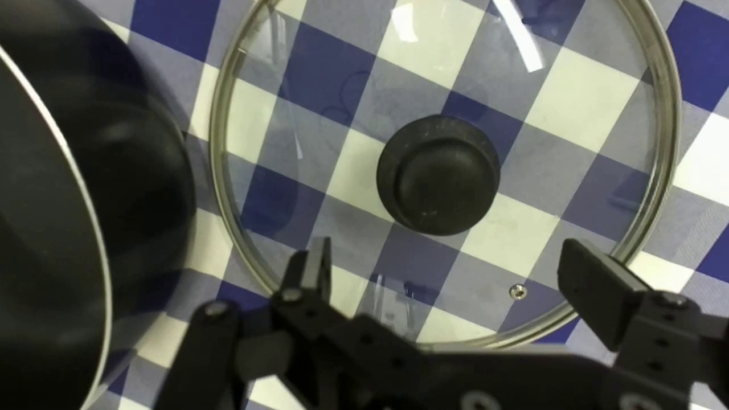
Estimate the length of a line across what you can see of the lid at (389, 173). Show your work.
True span ≈ 25.2 cm
Opposite edges: (213, 173), (671, 173)
Span in pixels = 671 − 213 = 458 px
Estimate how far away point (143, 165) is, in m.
0.186
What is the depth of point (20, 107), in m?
0.242
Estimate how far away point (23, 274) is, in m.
0.270
